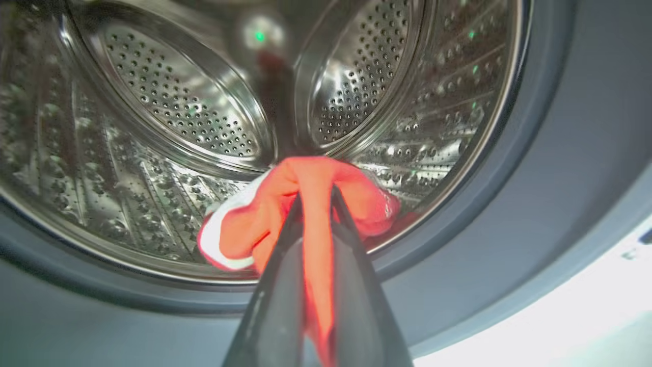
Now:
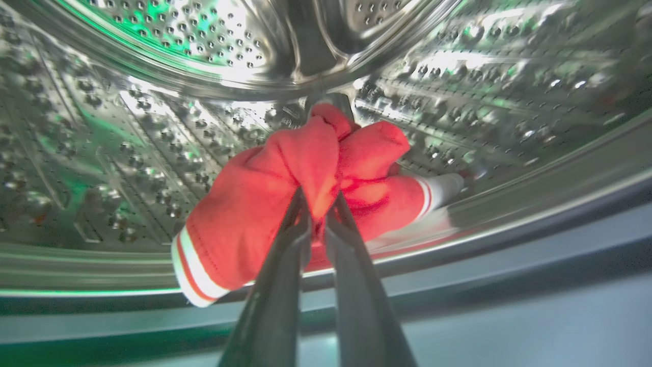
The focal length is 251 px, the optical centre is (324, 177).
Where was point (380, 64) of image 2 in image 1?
hidden
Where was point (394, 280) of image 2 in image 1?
hidden
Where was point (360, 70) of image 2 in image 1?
hidden
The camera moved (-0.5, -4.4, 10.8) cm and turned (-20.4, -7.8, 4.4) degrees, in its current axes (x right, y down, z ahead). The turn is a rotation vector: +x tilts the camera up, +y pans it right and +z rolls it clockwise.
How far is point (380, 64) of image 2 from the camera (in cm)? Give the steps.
Match in image 1: hidden, so can't triangulate
Estimated depth ≈ 36.9 cm
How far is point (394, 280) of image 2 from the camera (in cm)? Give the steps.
Match in image 1: hidden, so can't triangulate
Estimated depth ≈ 15.3 cm
